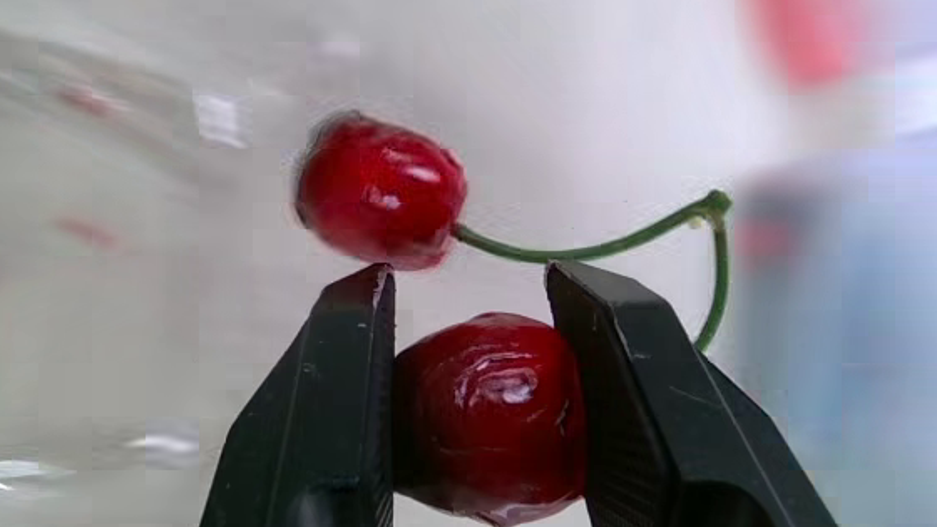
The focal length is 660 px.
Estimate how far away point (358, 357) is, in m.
0.069
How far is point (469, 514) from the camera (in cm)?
8.0
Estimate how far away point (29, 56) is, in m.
0.187
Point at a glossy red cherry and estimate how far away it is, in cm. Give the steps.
Location: (489, 409)
Edge pixels: (489, 313), (489, 522)
Apparent span = 522 - 313 = 209 px
True span ≈ 2.6 cm
Depth = focal length · true span / apparent span = 660 · 2.6 / 209 = 8.2 cm
